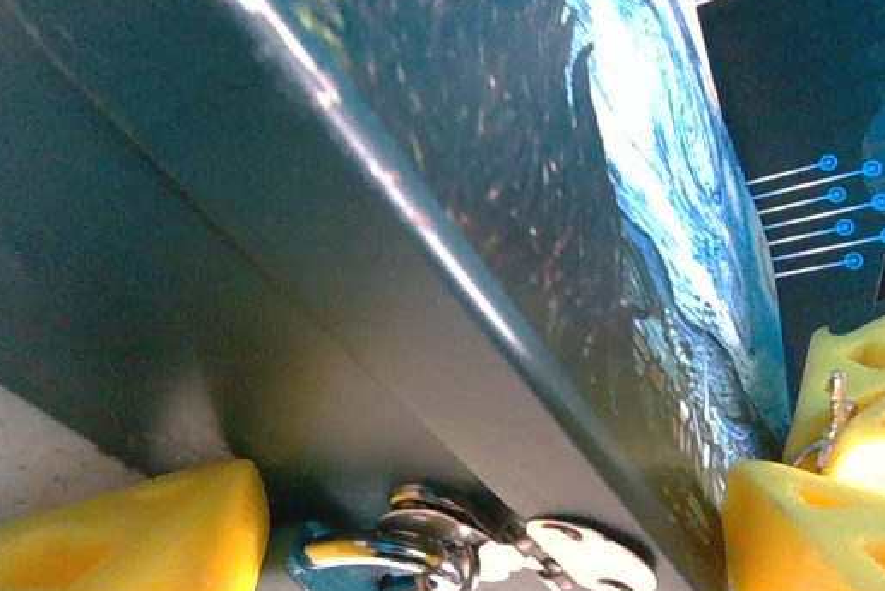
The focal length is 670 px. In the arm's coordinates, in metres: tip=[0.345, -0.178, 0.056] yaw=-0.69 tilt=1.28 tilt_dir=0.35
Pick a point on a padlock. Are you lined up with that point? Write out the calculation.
Padlock: at (353, 562)
Where the gripper would land if lowered straight down: (489, 497)
Error right in the image ≈ -0.005 m
Error up in the image ≈ -0.008 m
Image right, in the arm's axes = (cos(yaw), sin(yaw)) = (cos(-0.69), sin(-0.69)) = (0.771, -0.637)
Image up, in the arm's axes = (-sin(yaw), cos(yaw)) = (0.637, 0.771)
Move = error right × image right + error up × image up = -0.005 × (0.771, -0.637) + (-0.008) × (0.637, 0.771) = (-0.009, -0.003) m
New position = tip + move = (0.345, -0.178) + (-0.009, -0.003) = (0.336, -0.181) m
Length of the move = √((-0.009)² + (-0.003)²) = 0.009 m
Lined up (within 0.02 m)? 0.009 < 0.02, so yes
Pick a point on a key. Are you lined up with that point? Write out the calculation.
Key: at (591, 557)
Where the gripper would land if lowered straight down: (489, 497)
Error right in the image ≈ -0.004 m
Error up in the image ≈ -0.009 m
Image right, in the arm's axes = (cos(yaw), sin(yaw)) = (cos(-0.69), sin(-0.69)) = (0.771, -0.637)
Image up, in the arm's axes = (-sin(yaw), cos(yaw)) = (0.637, 0.771)
Move = error right × image right + error up × image up = -0.004 × (0.771, -0.637) + (-0.009) × (0.637, 0.771) = (-0.009, -0.004) m
New position = tip + move = (0.345, -0.178) + (-0.009, -0.004) = (0.336, -0.182) m
Length of the move = √((-0.009)² + (-0.004)²) = 0.010 m
Lined up (within 0.02 m)? 0.010 < 0.02, so yes
